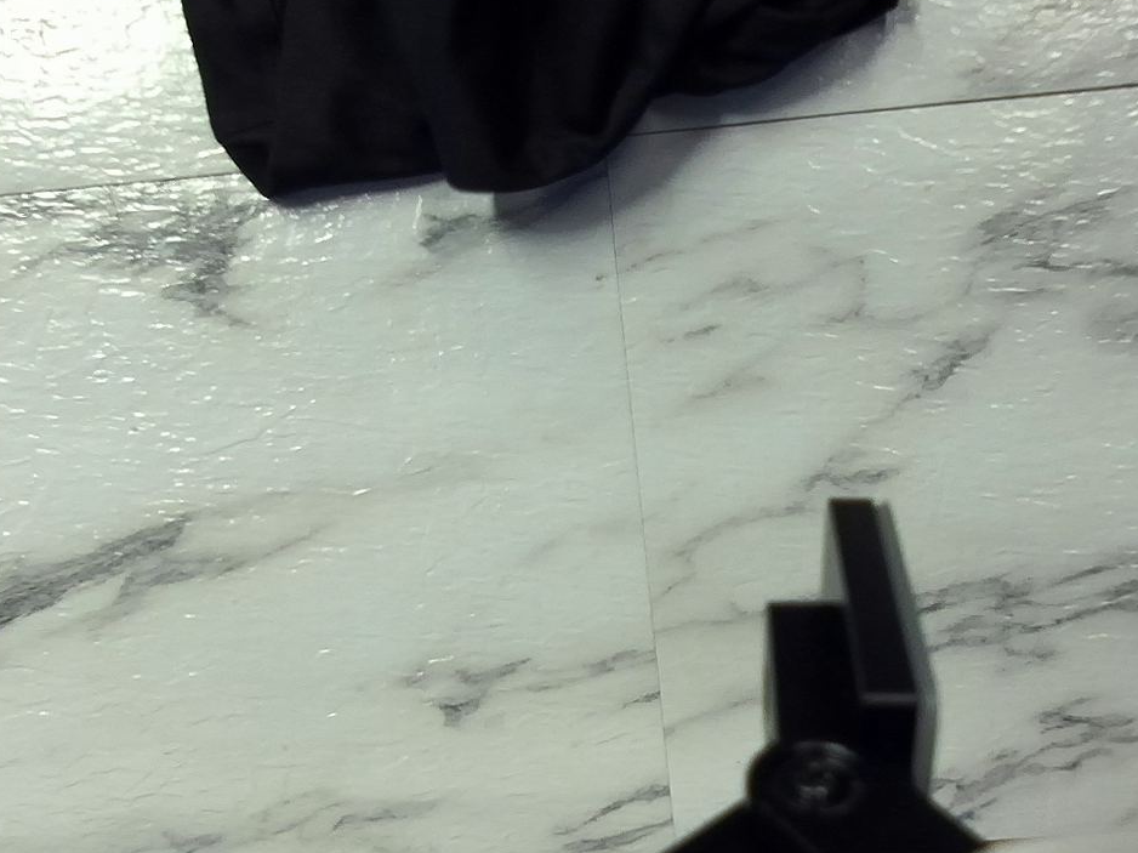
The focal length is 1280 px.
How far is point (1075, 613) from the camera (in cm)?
48.2
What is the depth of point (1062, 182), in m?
0.458
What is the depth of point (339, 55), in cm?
43.0
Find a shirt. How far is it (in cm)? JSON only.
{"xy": [525, 10], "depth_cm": 43.5}
